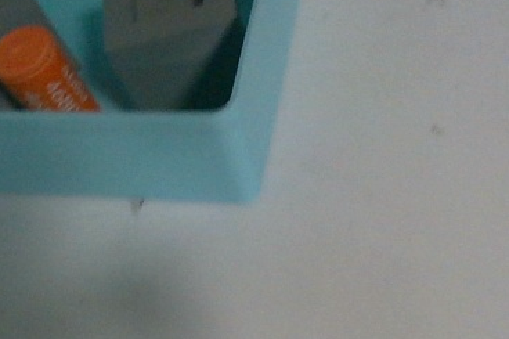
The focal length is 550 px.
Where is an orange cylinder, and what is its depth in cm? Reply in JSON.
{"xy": [38, 68], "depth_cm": 36.1}
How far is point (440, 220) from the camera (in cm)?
35.3
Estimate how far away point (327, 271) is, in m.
0.351
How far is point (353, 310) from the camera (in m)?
0.336
